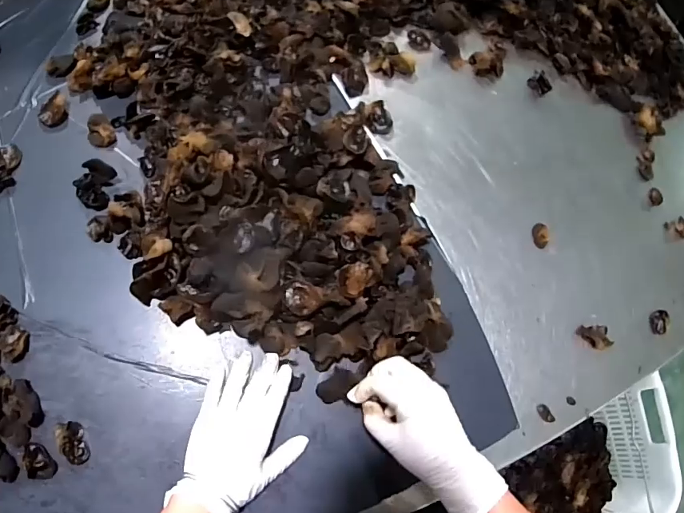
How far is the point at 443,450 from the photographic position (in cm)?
37.5

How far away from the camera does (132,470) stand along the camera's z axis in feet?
1.340

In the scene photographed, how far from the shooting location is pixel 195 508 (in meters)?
0.364

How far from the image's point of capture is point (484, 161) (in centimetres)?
57.6

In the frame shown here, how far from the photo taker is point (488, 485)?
0.366 metres

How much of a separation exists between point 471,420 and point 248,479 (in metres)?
0.235

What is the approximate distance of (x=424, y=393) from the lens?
407 mm

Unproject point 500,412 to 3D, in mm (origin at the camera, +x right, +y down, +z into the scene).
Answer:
(174, 158, 488)

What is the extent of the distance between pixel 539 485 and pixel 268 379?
0.727 meters

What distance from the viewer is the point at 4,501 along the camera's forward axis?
0.372 metres

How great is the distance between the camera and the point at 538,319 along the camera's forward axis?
1.719 ft

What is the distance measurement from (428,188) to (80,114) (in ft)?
1.354

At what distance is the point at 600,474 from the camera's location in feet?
2.954

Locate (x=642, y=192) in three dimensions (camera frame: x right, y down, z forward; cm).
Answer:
(44.9, -10.8, 62.6)

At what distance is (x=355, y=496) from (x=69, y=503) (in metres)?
0.290

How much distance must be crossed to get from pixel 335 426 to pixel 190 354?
159 mm

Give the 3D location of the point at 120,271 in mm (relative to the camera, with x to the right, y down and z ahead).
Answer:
(-221, 12, 460)
